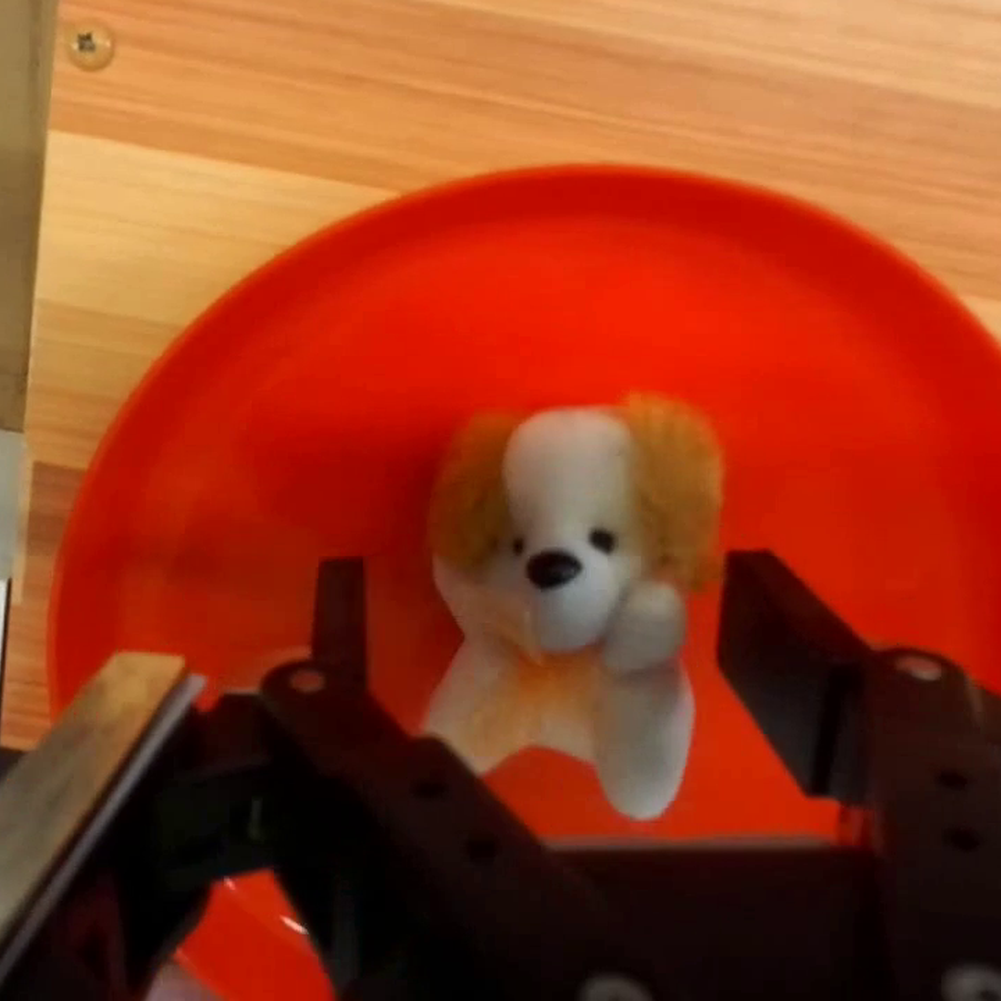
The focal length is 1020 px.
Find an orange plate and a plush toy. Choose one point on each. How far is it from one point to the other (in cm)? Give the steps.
Orange plate: pixel (830, 334), depth ~ 17.8 cm
Plush toy: pixel (566, 599), depth ~ 17.6 cm
Gap across the image ~ 6.5 cm
Depth gap = 17.8 - 17.6 = 0.2 cm
Total distance = sqrt(gap across the image**2 + depth gap**2) = sqrt(6.5**2 + 0.2**2) = 6.5 cm
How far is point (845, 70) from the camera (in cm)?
17.1
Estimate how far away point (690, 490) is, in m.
0.18
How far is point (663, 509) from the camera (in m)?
0.18
